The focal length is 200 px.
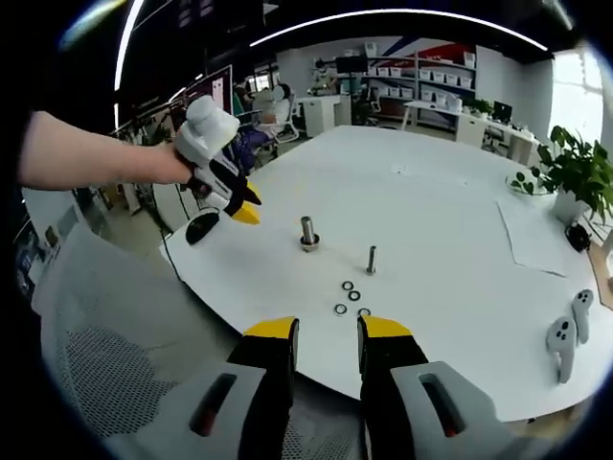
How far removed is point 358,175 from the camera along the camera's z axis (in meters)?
0.591

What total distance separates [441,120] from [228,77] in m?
5.119

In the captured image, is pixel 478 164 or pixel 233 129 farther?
pixel 478 164

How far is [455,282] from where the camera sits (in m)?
0.282

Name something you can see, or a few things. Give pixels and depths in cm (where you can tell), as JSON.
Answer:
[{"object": "paper sheet", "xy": [532, 235]}, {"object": "upright threaded stud", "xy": [307, 232], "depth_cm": 35.7}, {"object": "white table", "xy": [431, 220], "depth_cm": 40.5}, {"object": "mesh chair", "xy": [105, 355]}, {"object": "potted plant", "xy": [575, 177]}]

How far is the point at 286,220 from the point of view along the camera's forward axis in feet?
1.508

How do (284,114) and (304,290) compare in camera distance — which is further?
(284,114)

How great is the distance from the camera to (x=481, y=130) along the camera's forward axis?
1.822 meters

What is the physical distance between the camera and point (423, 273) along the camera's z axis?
0.309 metres

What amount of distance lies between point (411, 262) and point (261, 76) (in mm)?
6334

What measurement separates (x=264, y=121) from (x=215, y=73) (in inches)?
72.02

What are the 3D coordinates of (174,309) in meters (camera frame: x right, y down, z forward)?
(-0.289, 0.159, 0.302)

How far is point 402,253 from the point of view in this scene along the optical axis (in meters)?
0.348

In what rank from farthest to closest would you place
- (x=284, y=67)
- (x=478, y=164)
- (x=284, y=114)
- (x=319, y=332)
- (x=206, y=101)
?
1. (x=284, y=67)
2. (x=284, y=114)
3. (x=478, y=164)
4. (x=319, y=332)
5. (x=206, y=101)

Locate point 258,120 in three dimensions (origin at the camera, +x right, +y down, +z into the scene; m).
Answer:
(-0.821, -1.429, 2.302)

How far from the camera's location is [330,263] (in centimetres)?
35.3

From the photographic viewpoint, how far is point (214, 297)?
0.315m

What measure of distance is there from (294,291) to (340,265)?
0.296 ft
